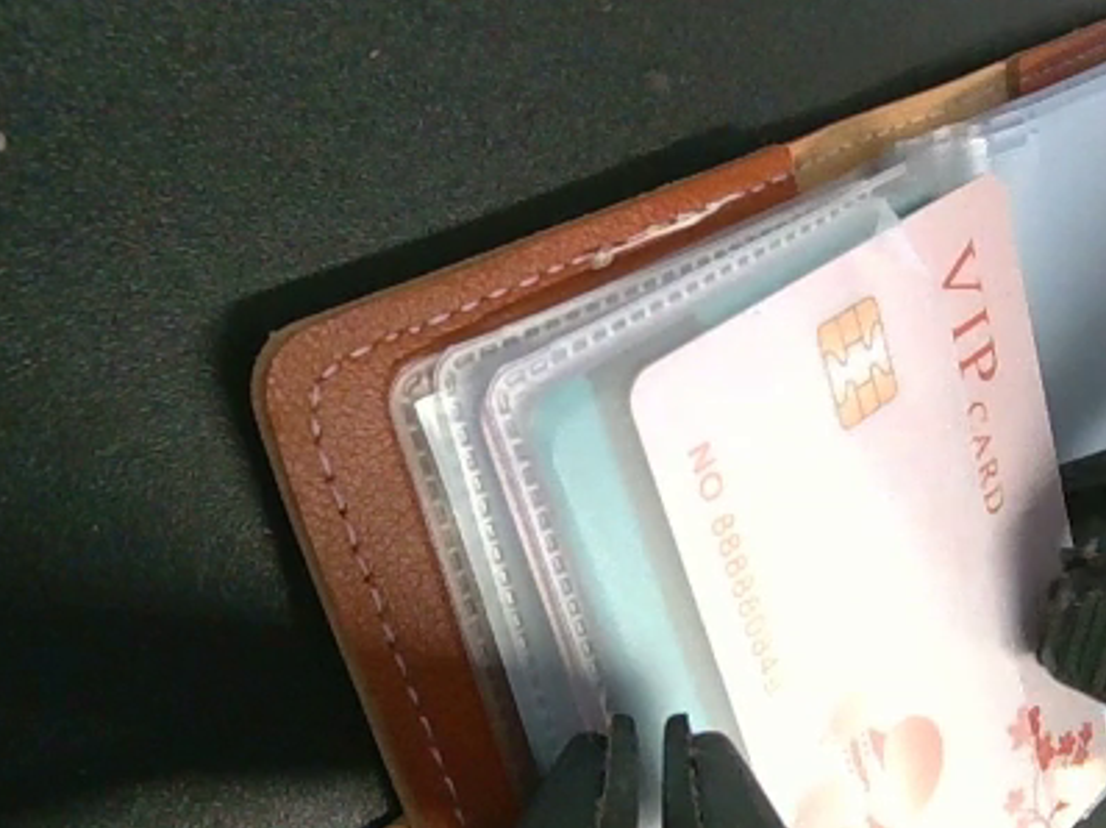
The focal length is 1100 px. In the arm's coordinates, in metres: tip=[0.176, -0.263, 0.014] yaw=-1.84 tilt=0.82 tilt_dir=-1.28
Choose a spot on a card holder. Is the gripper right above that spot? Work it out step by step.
Card holder: pixel (437, 701)
Where the gripper would land: (636, 782)
Offset right in the image ≈ -0.018 m
Offset up in the image ≈ 0.010 m
Image right, in the arm's axes = (cos(yaw), sin(yaw)) = (cos(-1.84), sin(-1.84)) = (-0.266, -0.964)
Image up, in the arm's axes = (-sin(yaw), cos(yaw)) = (0.964, -0.266)
Move = offset right * image right + offset up * image up = -0.018 * (-0.266, -0.964) + 0.010 * (0.964, -0.266) = (0.014, 0.015) m
New position = tip + move = (0.176, -0.263) + (0.014, 0.015) = (0.190, -0.248) m
Distance to move = sqrt(0.014^2 + 0.015^2) = 0.021 m
Lined up (within 0.02 m)? 0.021 >= 0.02, so no
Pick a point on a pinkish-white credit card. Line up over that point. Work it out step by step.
Pinkish-white credit card: pixel (851, 459)
Where the gripper would land: (636, 782)
Offset right in the image ≈ 0.025 m
Offset up in the image ≈ 0.028 m
Image right, in the arm's axes = (cos(yaw), sin(yaw)) = (cos(-1.84), sin(-1.84)) = (-0.266, -0.964)
Image up, in the arm's axes = (-sin(yaw), cos(yaw)) = (0.964, -0.266)
Move = offset right * image right + offset up * image up = 0.025 * (-0.266, -0.964) + 0.028 * (0.964, -0.266) = (0.020, -0.032) m
New position = tip + move = (0.176, -0.263) + (0.020, -0.032) = (0.196, -0.295) m
Distance to move = sqrt(0.020^2 + (-0.032)^2) = 0.038 m
Lined up already (within 0.02 m)? 0.038 >= 0.02, so no
